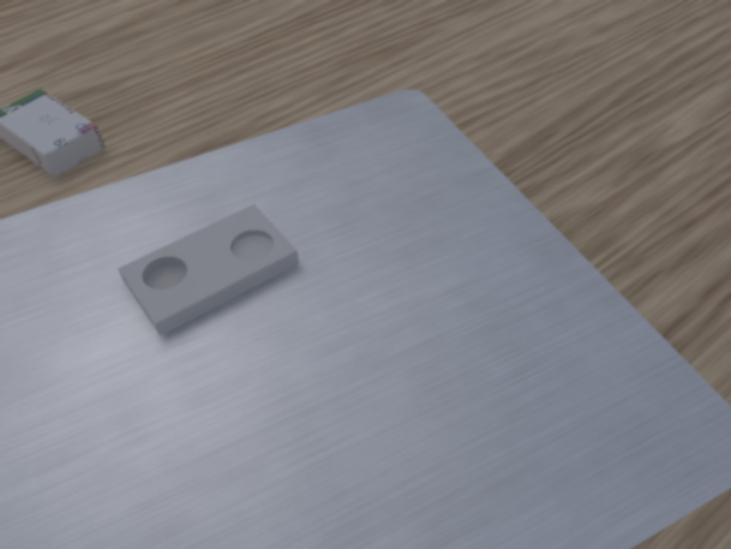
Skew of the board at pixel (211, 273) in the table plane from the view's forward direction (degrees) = 56
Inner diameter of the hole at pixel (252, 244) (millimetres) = 21
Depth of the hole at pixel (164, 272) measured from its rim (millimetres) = 6
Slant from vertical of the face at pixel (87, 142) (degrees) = 0
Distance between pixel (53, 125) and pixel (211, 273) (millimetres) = 149
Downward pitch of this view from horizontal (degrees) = 48
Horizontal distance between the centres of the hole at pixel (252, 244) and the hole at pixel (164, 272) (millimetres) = 43
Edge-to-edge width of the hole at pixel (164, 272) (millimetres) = 21
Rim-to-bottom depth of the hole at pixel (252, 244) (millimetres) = 4
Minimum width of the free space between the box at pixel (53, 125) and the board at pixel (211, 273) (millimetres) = 94
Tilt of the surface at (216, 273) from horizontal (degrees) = 0
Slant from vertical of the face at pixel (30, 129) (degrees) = 90
